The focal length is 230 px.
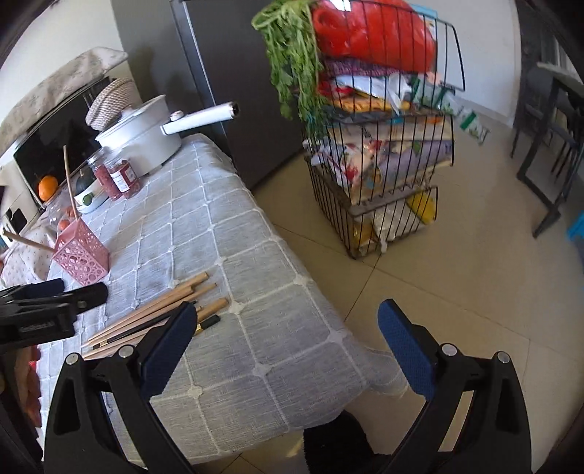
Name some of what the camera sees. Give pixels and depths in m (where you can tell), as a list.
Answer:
- holder (82, 256)
- long handle (204, 118): 0.443 m
- wire basket rack (383, 156)
- orange (47, 188)
- bowl (89, 198)

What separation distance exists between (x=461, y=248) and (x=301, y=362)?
26.16 inches

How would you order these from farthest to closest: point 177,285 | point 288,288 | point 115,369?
point 177,285 → point 288,288 → point 115,369

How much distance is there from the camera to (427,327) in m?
0.454

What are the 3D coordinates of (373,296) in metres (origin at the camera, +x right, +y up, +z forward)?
(0.223, -0.143, 0.541)

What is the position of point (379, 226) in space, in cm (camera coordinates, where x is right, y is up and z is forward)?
(22.8, 3.7, 52.7)

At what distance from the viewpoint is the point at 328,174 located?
0.503 m

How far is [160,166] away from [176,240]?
33.3cm

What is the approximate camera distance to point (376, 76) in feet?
0.893

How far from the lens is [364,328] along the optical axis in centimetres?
49.5

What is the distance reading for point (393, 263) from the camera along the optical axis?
0.583m

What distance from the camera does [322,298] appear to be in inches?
8.64

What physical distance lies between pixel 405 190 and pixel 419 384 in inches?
18.38

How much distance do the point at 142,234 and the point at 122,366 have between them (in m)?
0.371

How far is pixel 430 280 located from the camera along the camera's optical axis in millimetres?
526

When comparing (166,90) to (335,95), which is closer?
(335,95)

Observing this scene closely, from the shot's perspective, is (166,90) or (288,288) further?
(166,90)

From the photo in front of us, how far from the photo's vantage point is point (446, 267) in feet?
1.753
